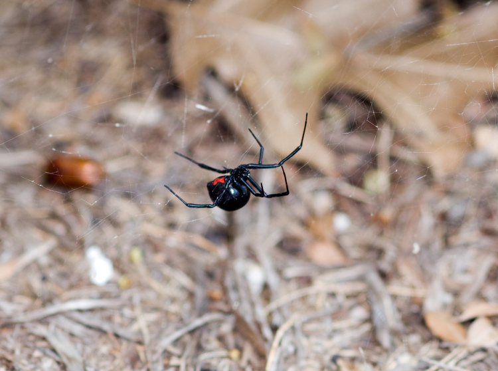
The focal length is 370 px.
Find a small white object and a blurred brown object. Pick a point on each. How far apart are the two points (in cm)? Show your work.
Small white object: at (99, 266), depth: about 9.0 cm
Blurred brown object: at (74, 171), depth: about 10.3 cm
Offset in the image plane: about 2.6 cm
Depth offset = 10.3 - 9.0 = 1.3 cm
Total distance = sqrt(offset in the image plane^2 + depth offset^2) = sqrt(2.6^2 + 1.3^2) = 2.9 cm
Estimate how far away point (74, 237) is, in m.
0.095
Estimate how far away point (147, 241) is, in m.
0.097
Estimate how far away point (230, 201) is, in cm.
8.8
